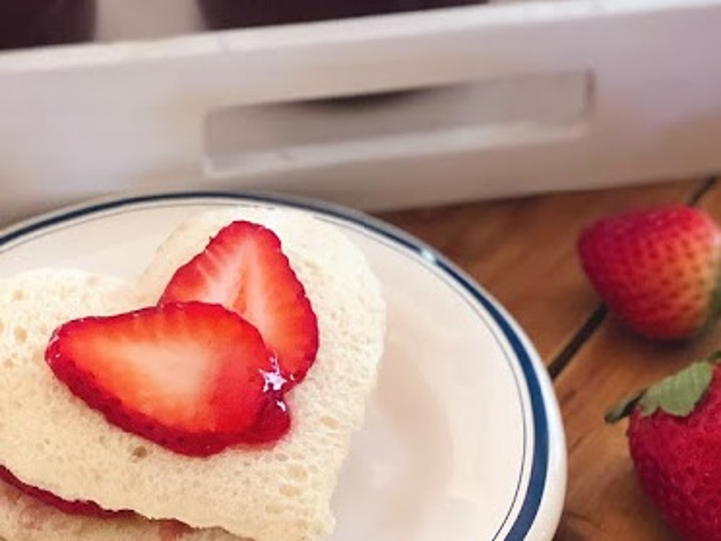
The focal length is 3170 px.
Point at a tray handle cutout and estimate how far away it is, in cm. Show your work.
Position in the image: (392, 125)
Opposite edges: (202, 148), (594, 101)
Span in pixels = sqrt((594 - 202)^2 + (148 - 101)^2) = 395 px
True span: about 9.5 cm
Distance = focal length * true span / span in pixels = 3170 * 9.5 / 395 = 76.2 cm
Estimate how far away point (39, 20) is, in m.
0.72
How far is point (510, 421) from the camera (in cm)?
70.1
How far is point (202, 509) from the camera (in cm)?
65.8
